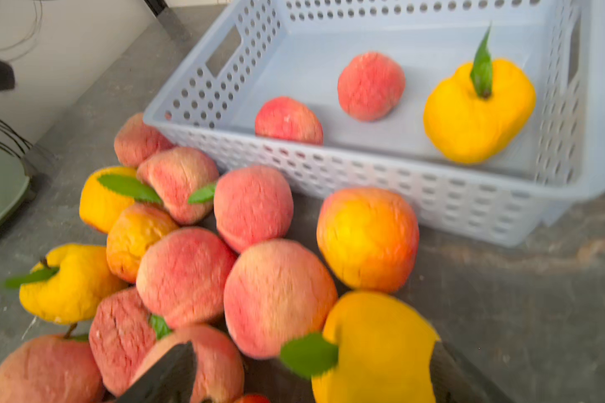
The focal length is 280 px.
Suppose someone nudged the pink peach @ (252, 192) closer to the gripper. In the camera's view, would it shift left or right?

Right

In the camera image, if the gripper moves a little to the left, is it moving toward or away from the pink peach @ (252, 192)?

Toward

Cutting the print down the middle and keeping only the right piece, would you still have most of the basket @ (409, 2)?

Yes

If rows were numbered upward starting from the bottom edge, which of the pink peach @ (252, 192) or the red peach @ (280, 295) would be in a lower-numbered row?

The red peach

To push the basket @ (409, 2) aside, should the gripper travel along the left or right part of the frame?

Right

